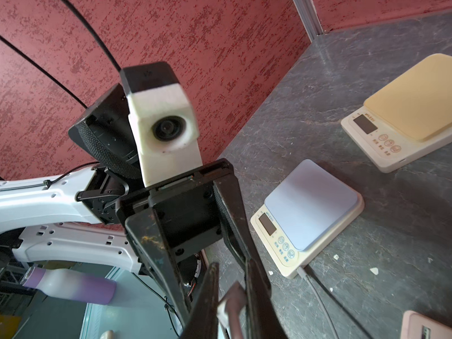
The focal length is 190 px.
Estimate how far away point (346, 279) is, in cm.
27.3
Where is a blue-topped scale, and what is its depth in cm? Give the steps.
Pixel: (311, 205)
Edge pixels: (271, 257), (335, 177)
Apparent span = √((335 − 271)² + (257 − 177)²) = 102 px
Actual span ≈ 17.2 cm
Distance from the camera = focal length × actual span / apparent span = 190 × 17.2 / 102 = 32.0 cm
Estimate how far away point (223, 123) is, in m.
0.695
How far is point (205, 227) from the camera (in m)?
0.175
